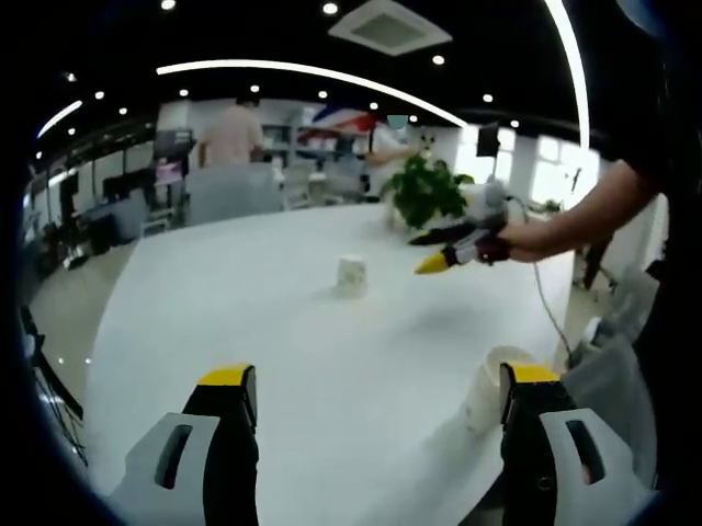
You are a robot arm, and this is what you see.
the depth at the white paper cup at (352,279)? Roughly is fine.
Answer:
18 in
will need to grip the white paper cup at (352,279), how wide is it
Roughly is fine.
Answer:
2 in
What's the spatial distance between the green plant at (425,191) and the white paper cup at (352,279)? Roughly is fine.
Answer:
17 in
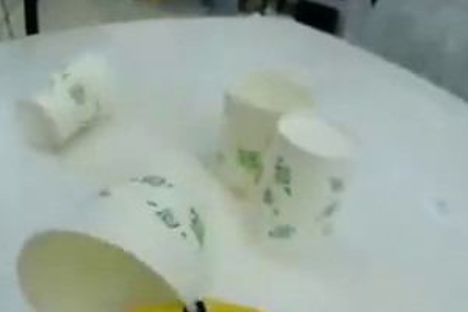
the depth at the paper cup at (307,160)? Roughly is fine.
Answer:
7 in
